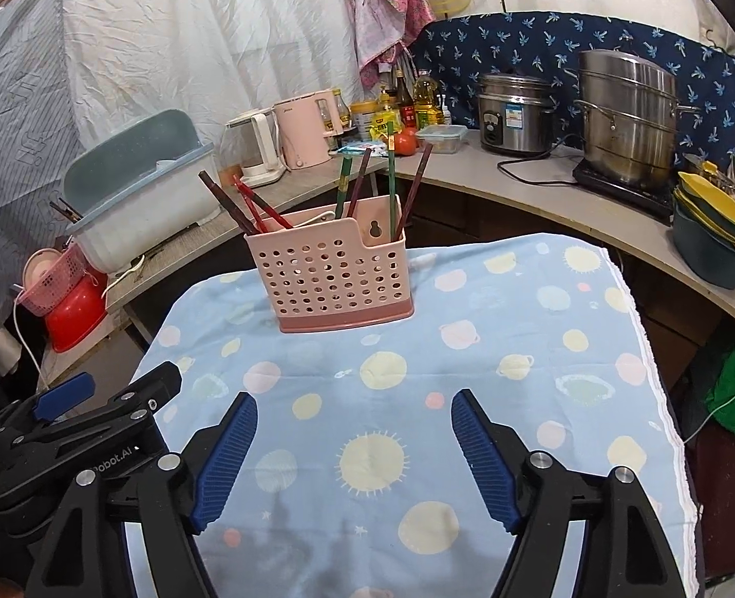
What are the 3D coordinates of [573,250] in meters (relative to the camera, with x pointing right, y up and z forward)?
(0.327, 0.081, 0.426)

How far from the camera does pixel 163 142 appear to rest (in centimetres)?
66.8

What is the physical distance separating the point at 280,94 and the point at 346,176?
36.43 inches

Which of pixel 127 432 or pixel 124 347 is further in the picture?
pixel 124 347

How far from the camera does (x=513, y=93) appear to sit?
0.712 metres

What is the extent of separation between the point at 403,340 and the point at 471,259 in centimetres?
18.1

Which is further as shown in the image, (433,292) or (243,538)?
(433,292)

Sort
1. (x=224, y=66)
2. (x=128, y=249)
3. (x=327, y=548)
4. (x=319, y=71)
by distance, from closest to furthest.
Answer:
(x=327, y=548), (x=128, y=249), (x=224, y=66), (x=319, y=71)

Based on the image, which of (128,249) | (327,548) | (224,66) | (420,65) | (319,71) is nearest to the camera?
(327,548)

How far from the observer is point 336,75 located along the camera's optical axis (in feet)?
3.309

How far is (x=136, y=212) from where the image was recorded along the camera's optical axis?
556mm

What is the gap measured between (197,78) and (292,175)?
1.508ft

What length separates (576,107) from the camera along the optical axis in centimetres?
79.0

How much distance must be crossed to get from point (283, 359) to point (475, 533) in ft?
0.994

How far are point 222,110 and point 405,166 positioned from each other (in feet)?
1.989

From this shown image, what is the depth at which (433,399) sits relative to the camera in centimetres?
31.5

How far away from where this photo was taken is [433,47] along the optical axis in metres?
1.036

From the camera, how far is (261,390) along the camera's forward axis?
0.362 m

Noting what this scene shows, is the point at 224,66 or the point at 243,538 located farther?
the point at 224,66

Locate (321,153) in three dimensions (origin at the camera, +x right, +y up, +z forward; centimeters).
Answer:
(-13.8, 45.4, 91.8)

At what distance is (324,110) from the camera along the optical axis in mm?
850

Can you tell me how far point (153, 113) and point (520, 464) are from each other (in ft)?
3.524

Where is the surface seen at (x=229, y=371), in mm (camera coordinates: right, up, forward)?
(-184, -96, 390)
